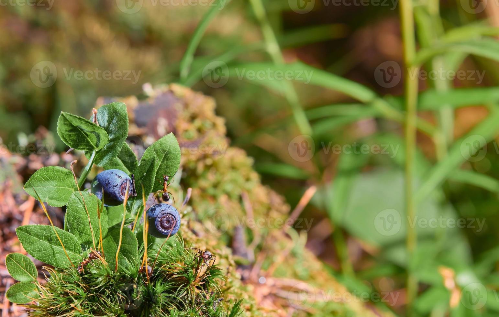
What's the distance from my viewpoint to the thin yellow stalk at (84, 205)? Give it in meters.
0.092 meters
Find the real distance, not the image one, between the thin yellow stalk at (84, 205) and the ripe blueberry at (112, 186). Give it in meters.
0.007 meters
How far does the blurred green grass blade at (313, 78) lie from the point of view of this shot? Give it in meters.
0.169 meters
the ripe blueberry at (112, 186) vs pixel (246, 208), which is further away
pixel (246, 208)
depth of the berry stem at (86, 170)
Give it in meters.
0.093 meters
Please report the distance between the lens and the green leaf at (49, 245). Give it in meters.
0.093 meters
